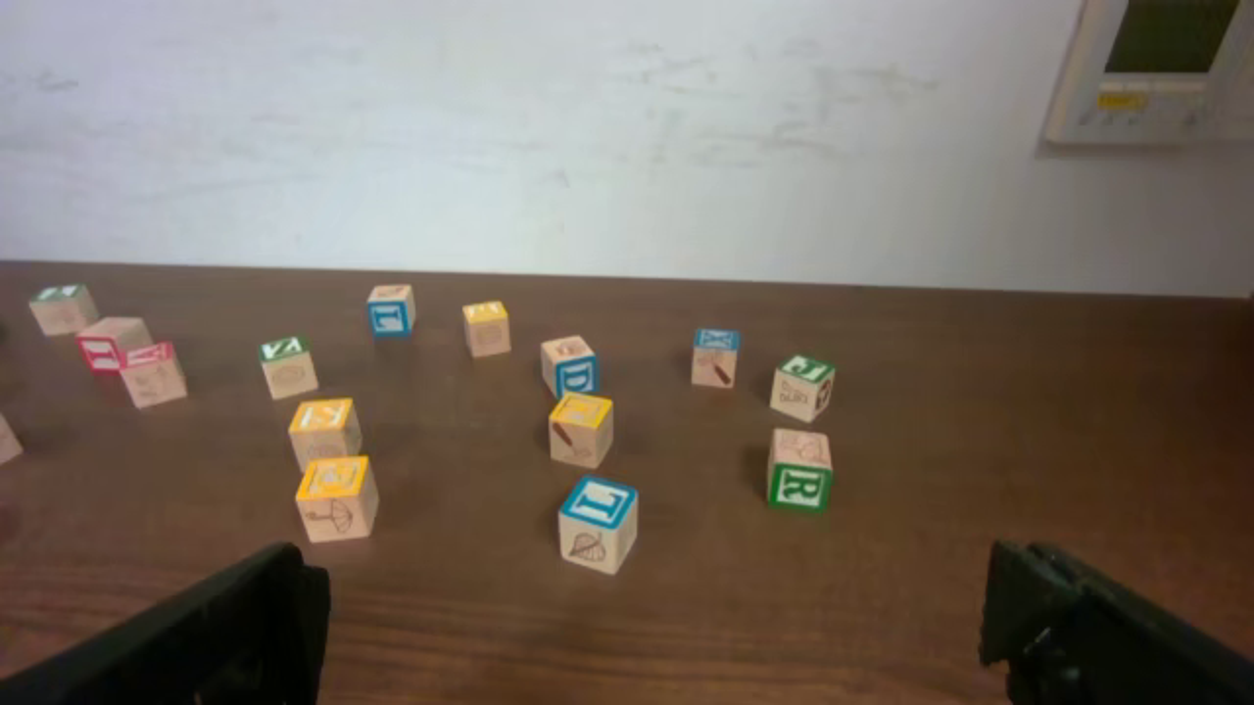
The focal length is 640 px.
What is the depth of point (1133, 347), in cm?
52.4
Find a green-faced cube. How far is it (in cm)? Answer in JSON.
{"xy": [804, 375], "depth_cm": 42.5}
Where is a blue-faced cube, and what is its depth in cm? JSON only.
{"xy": [388, 304], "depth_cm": 51.1}
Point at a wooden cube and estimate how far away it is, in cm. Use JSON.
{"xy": [337, 498], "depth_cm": 31.5}
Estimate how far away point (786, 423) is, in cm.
42.4
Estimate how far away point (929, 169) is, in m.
0.596
